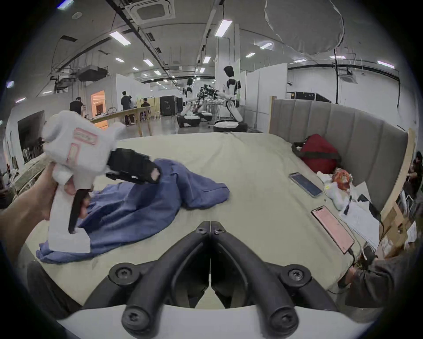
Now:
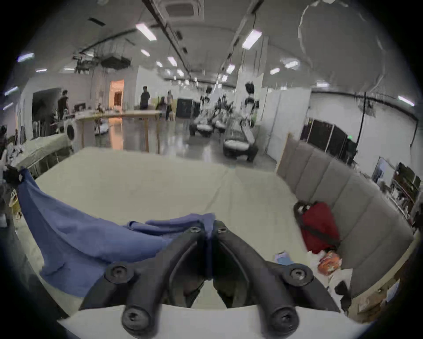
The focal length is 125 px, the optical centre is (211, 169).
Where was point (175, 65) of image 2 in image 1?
[151, 66]
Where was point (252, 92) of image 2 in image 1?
[232, 75]
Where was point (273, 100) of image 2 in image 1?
[253, 79]
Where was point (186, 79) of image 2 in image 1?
[164, 78]
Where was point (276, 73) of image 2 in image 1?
[252, 56]
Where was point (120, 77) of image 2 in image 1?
[99, 88]
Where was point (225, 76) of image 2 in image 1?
[202, 68]
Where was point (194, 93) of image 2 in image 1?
[175, 90]
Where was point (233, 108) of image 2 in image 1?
[217, 92]
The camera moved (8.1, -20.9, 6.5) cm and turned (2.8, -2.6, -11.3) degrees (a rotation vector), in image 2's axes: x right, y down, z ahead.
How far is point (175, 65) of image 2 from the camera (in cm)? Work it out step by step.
In image 1: (151, 66)
Lens distortion: too large to triangulate
Depth by eye: about 532.7 cm
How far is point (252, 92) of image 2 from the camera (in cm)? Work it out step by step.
In image 1: (232, 75)
Lens distortion: too large to triangulate
Depth by eye: about 202.0 cm
